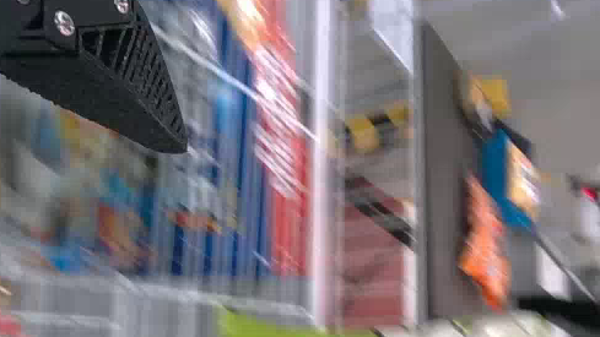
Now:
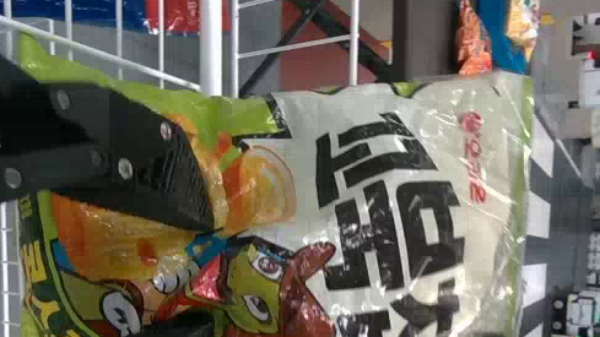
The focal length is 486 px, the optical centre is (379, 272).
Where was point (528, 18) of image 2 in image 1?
[526, 184]
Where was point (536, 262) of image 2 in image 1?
out of view
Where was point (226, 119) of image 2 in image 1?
out of view
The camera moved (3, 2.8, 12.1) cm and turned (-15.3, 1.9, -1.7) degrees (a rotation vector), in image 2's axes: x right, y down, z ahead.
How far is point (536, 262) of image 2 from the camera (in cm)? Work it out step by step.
Same point in image 1: out of view, so can't triangulate
Depth: about 606.2 cm
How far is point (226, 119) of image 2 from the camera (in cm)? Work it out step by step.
Same point in image 1: out of view, so can't triangulate
Depth: about 19.3 cm
